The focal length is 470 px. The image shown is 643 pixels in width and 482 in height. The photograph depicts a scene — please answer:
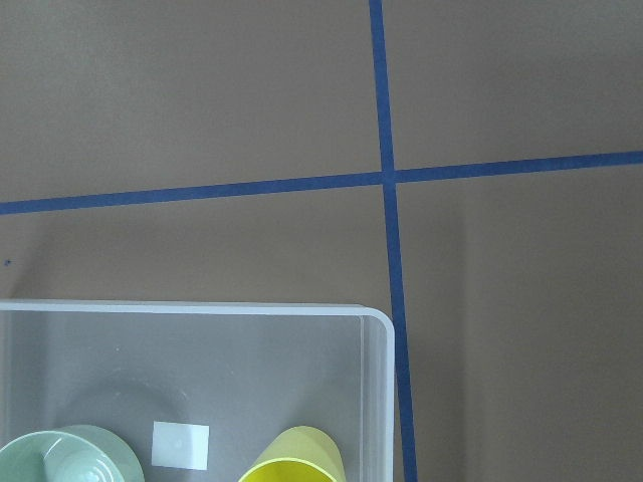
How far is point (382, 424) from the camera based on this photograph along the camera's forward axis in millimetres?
284

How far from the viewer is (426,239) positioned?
1.181 ft

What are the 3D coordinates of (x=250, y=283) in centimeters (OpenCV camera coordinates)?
(-5.6, 3.2, 36.9)

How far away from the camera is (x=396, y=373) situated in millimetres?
360

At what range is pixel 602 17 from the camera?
354mm

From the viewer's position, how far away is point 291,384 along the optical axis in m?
0.363

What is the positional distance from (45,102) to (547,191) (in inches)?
16.04

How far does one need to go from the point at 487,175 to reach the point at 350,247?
119 millimetres

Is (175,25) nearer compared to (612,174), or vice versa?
(612,174)

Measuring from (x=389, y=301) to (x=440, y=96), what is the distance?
16.3 cm

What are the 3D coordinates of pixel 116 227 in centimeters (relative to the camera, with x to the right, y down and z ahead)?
(-16.7, -1.3, 37.9)

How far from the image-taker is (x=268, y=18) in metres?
0.373

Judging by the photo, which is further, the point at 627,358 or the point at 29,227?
the point at 29,227

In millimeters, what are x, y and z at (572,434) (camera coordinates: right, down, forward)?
(187, 143, 348)

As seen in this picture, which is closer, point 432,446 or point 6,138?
point 432,446

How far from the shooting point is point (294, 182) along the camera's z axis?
36.9cm

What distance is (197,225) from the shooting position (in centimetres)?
37.4

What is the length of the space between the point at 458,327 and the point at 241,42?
28.2 cm

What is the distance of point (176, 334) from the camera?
14.61 inches

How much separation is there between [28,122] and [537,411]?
0.465 metres

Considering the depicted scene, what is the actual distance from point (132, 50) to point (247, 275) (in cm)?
20.7
